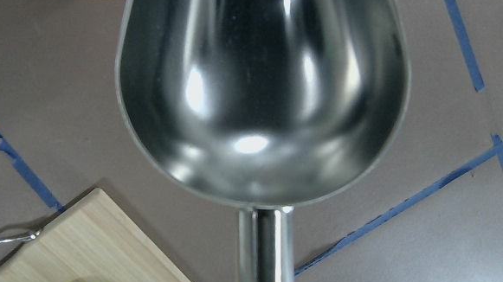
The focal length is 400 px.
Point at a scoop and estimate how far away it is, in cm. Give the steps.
Pixel: (263, 74)
Edges: (137, 141), (389, 141)
Size in the image = 389 - 137 = 252 px
Physical size ~ 8.1 cm
Distance = focal length * physical size / size in the image = 400 * 8.1 / 252 = 12.9 cm
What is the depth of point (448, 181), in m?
0.418
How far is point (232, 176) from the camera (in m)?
0.120
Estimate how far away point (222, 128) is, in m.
0.124
